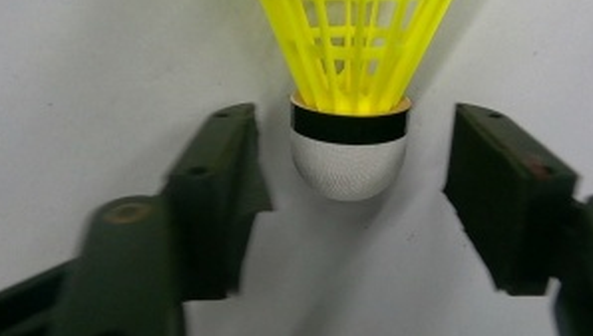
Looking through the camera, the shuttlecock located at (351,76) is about 0.080 m away.
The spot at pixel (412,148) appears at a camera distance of 0.115 m.
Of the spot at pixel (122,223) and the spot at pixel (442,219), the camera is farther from the spot at pixel (442,219).
